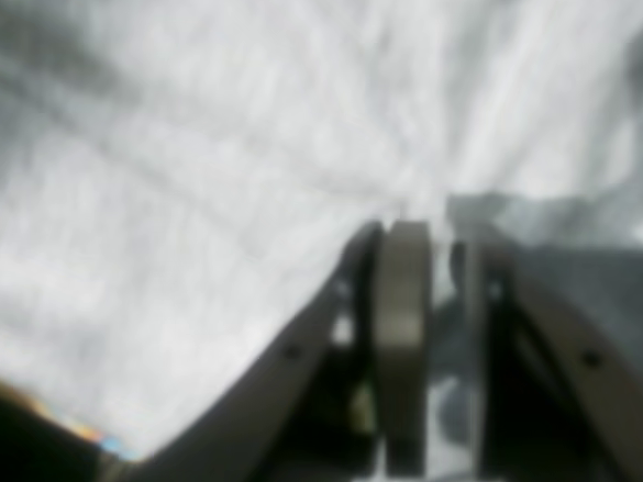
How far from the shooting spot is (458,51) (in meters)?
0.154

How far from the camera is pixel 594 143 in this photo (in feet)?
0.482

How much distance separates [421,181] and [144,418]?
0.374 ft

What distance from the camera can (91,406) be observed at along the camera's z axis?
205 mm

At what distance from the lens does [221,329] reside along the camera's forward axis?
18.5 centimetres

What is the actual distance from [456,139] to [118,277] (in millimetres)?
107

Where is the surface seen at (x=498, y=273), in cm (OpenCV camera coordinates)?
(3.0, 0.5, 9.8)

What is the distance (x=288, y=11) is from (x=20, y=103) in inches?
3.20

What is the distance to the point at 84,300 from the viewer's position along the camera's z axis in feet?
0.640

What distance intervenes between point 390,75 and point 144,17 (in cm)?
6.7

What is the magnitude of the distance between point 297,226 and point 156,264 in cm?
4.4

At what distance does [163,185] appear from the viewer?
0.183 metres

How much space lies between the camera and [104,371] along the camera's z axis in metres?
0.197

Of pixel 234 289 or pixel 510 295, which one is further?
pixel 234 289

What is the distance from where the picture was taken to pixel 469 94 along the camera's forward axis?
15.5 cm

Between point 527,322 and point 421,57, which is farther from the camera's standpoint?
point 421,57

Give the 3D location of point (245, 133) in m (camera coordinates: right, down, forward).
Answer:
(-0.019, -0.029, 0.174)

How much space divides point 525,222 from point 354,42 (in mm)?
64

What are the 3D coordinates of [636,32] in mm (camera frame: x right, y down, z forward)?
(77, -52, 141)

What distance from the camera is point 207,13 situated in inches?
6.75

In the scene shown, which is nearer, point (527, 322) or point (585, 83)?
point (527, 322)
